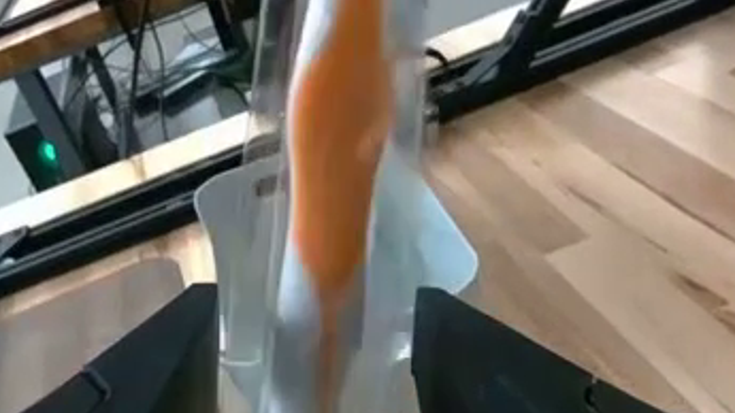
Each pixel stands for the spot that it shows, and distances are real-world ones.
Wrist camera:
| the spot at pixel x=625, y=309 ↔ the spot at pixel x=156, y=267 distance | 34.9 centimetres |
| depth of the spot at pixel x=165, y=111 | 269.7 centimetres |
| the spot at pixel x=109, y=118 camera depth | 270.1 centimetres |
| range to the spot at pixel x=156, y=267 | 55.8 centimetres |
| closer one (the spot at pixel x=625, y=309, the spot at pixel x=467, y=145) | The spot at pixel x=625, y=309 |
